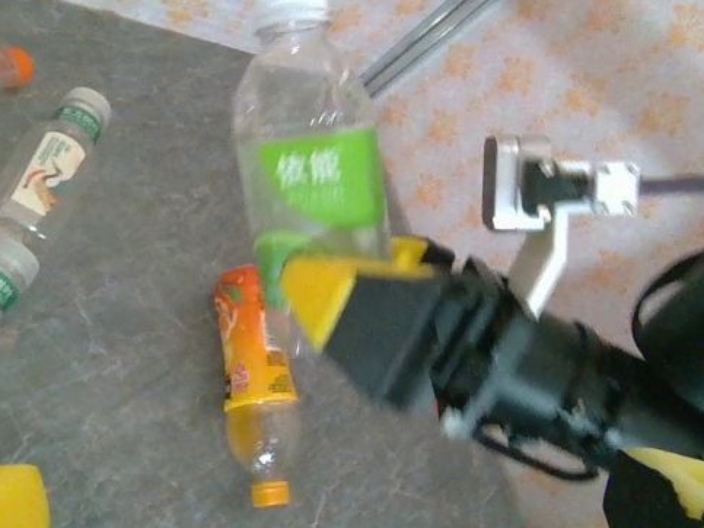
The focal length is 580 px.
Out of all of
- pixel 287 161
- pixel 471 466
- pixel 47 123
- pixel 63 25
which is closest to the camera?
pixel 287 161

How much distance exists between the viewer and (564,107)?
73.5 cm

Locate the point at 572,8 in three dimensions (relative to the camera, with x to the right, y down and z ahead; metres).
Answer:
(0.271, -0.316, 0.723)

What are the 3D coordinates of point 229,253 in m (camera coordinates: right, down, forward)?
(-0.126, -0.011, 0.584)

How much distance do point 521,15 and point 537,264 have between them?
631mm

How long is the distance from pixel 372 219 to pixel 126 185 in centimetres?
36.0

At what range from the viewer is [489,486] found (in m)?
0.728

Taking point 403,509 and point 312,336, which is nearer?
point 312,336

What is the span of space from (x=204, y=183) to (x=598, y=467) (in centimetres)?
46.4

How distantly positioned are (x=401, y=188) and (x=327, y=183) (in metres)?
0.677

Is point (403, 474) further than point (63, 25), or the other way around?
point (403, 474)

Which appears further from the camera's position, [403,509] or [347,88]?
[403,509]

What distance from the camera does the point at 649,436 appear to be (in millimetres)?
247

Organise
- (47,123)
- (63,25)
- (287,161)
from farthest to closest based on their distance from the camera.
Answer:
(63,25)
(47,123)
(287,161)

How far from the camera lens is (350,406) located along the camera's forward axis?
2.016 ft

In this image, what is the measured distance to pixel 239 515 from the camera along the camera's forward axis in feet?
1.546

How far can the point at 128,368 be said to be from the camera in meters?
0.455

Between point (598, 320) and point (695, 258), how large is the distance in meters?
0.500

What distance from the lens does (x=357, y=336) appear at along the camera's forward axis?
0.232m

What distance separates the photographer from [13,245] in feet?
1.253

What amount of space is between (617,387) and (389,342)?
10.4 cm

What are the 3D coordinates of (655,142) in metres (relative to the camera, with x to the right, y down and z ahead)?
(0.345, -0.139, 0.672)

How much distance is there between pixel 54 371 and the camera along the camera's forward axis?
0.413 meters
